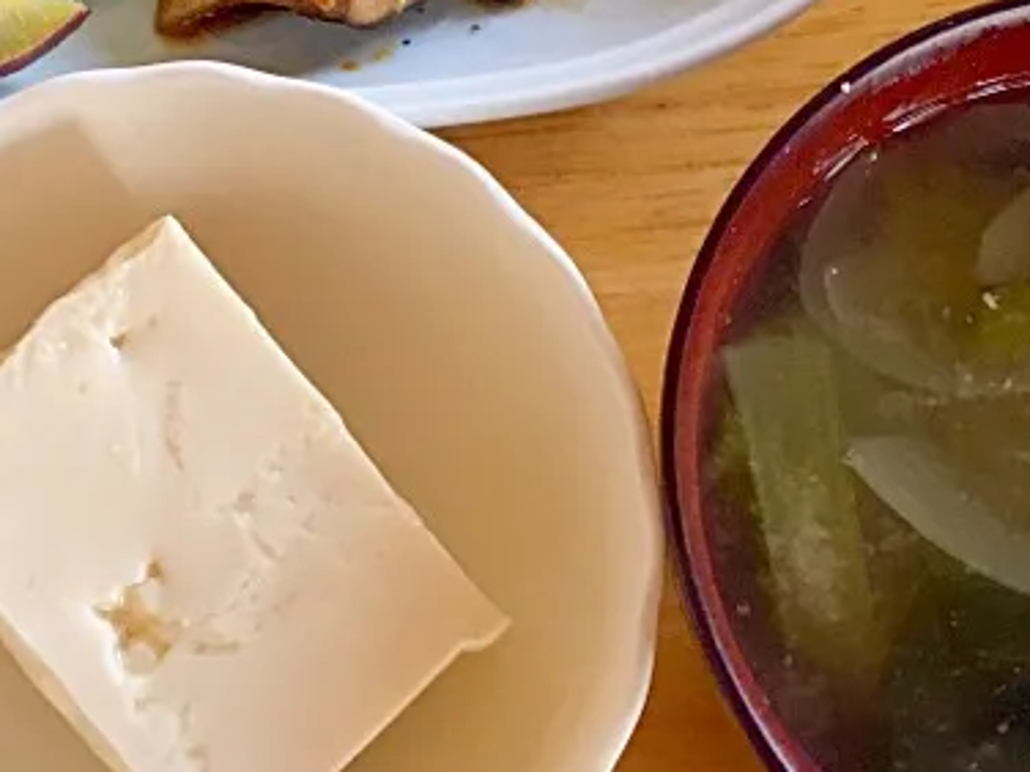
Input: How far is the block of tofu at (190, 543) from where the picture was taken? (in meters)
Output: ~0.359 meters
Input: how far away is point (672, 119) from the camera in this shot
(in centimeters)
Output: ~41.1 centimeters
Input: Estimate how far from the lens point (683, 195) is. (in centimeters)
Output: ~40.6 centimeters
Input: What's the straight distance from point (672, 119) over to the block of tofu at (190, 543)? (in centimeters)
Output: ~10.1 centimeters
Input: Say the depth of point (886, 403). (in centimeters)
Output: ~36.0 centimeters
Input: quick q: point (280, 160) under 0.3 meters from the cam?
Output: no
